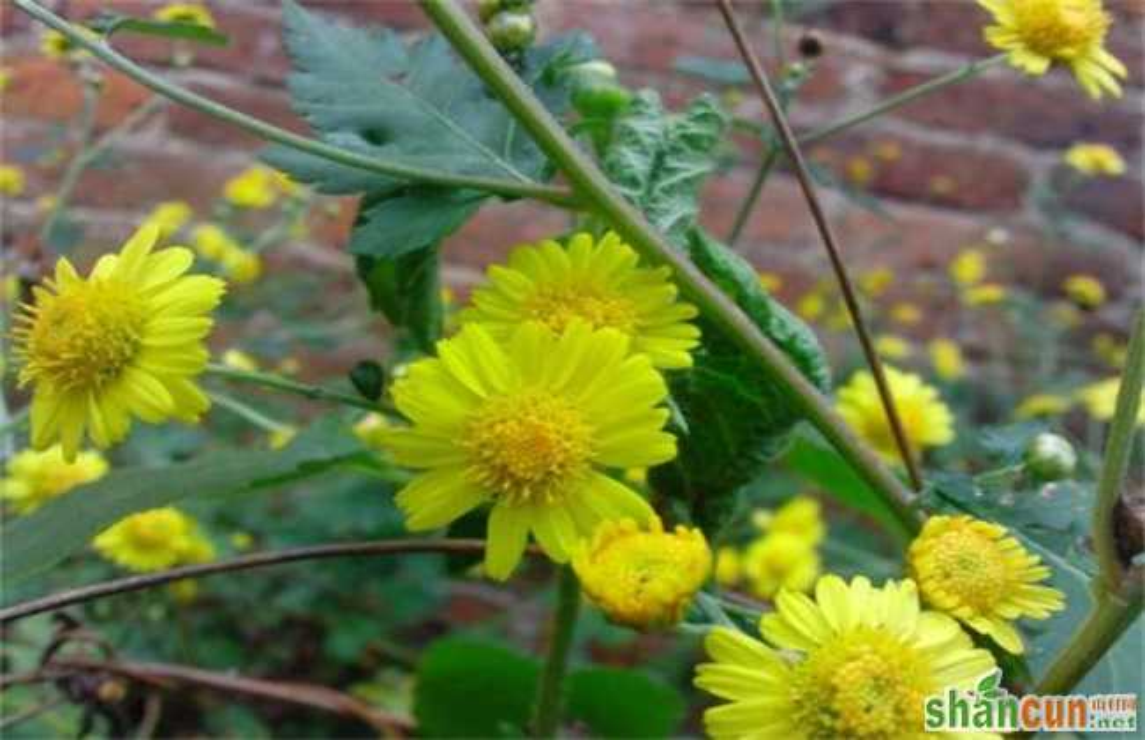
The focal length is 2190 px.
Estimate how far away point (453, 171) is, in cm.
20.8
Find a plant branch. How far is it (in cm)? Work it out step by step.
Position in the image: (557, 656)
Edges: (543, 737), (571, 568)
Size in pixels = sqrt((571 - 543)^2 + (737 - 568)^2) = 171 px
Physical size: about 1.8 cm
Depth = focal length * physical size / size in pixels = 2190 * 1.8 / 171 = 23.1 cm
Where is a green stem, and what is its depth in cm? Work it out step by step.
Position in the image: (291, 386)
Edges: (206, 367), (381, 407)
Size in pixels = sqrt((381 - 206)^2 + (407 - 367)^2) = 180 px
Physical size: about 1.7 cm
Depth = focal length * physical size / size in pixels = 2190 * 1.7 / 180 = 20.7 cm
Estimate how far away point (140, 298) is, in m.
0.197
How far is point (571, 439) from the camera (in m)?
0.189
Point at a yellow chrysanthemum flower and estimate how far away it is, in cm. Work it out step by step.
Position in the image: (527, 434)
Edges: (393, 455), (664, 413)
Size in pixels = sqrt((664 - 393)^2 + (455 - 413)^2) = 274 px
Physical size: about 2.4 cm
Depth = focal length * physical size / size in pixels = 2190 * 2.4 / 274 = 19.2 cm
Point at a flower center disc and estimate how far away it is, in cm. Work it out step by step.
Position in the image: (527, 446)
Edges: (467, 450), (590, 441)
Size in pixels = sqrt((590 - 467)^2 + (450 - 441)^2) = 123 px
Physical size: about 1.1 cm
Depth = focal length * physical size / size in pixels = 2190 * 1.1 / 123 = 19.6 cm
